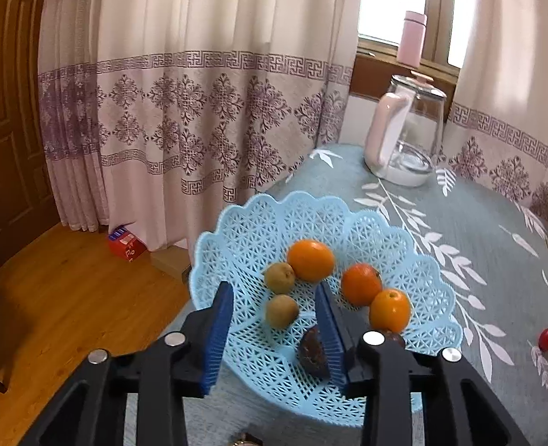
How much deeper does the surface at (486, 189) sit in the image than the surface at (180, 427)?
44 cm
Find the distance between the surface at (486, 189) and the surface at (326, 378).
62 cm
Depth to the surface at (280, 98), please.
63 cm
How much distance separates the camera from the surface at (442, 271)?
28 cm
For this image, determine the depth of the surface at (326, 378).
16 cm
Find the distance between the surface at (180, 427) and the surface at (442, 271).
33 cm
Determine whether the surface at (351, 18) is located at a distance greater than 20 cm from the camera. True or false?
true
